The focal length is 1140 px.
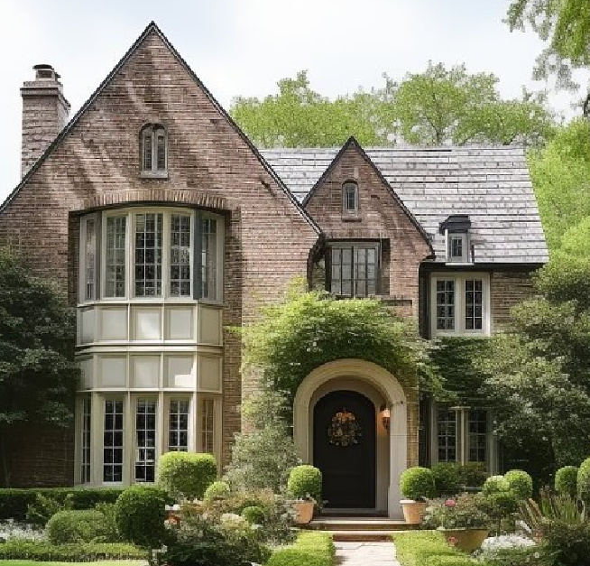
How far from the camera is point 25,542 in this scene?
748 inches

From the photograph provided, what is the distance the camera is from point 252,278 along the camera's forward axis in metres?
25.4

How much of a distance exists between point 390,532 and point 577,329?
24.2ft

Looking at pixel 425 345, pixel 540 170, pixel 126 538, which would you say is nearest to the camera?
pixel 126 538

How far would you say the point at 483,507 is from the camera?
60.1 ft

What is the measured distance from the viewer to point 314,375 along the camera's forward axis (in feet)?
80.8

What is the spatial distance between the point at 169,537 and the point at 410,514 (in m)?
13.9

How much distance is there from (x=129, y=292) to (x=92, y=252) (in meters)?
1.48

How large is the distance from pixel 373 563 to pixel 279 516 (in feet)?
9.60

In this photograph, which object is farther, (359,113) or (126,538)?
(359,113)

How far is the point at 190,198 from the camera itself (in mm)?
25169

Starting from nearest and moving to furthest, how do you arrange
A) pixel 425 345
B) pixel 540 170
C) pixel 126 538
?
pixel 126 538 < pixel 425 345 < pixel 540 170

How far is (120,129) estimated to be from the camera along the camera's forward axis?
25894 millimetres

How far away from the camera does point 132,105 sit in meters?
26.0

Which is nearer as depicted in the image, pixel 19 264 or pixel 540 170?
pixel 19 264

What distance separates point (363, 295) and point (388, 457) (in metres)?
3.84

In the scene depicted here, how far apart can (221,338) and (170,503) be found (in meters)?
6.78

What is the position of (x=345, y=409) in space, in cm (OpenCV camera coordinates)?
(120, 298, 2673)

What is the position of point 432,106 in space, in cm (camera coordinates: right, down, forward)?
(596, -762, 4954)

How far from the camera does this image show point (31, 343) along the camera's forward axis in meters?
24.7

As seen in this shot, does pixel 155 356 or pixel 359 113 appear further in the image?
pixel 359 113

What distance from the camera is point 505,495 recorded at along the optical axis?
68.3 feet

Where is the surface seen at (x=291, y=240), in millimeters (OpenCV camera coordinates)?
(-71, -949, 25534)
